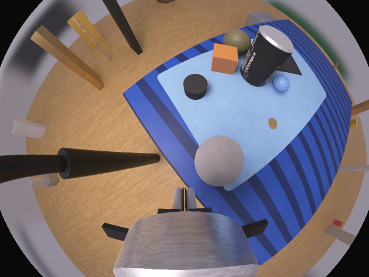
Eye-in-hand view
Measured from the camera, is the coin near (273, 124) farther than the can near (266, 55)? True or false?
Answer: true
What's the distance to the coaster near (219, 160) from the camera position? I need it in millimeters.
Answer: I'd say 202 mm.
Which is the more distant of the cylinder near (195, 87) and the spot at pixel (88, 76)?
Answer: The spot at pixel (88, 76) is further away.
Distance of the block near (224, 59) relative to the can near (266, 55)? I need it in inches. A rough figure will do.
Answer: About 3 in apart.
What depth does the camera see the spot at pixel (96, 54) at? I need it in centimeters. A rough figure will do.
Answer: The depth is 144 cm.
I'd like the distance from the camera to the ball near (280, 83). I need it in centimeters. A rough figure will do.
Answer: It's 18 cm away.
